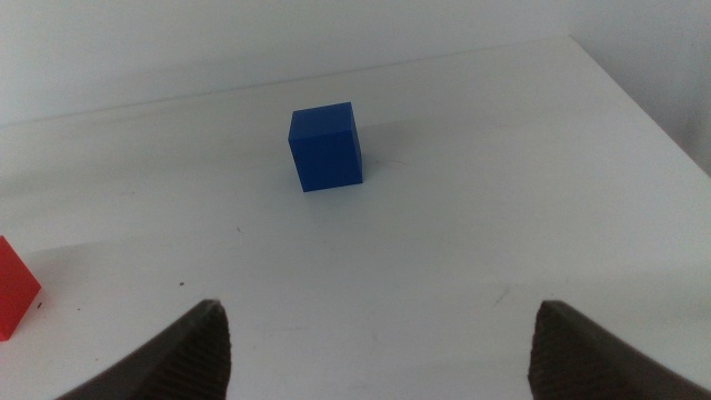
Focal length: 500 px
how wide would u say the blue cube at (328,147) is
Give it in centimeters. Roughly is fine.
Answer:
5
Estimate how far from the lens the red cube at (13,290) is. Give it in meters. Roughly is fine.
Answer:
0.35
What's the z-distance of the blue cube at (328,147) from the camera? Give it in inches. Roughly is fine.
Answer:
16
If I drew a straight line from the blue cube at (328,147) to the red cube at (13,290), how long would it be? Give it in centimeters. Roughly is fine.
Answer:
24
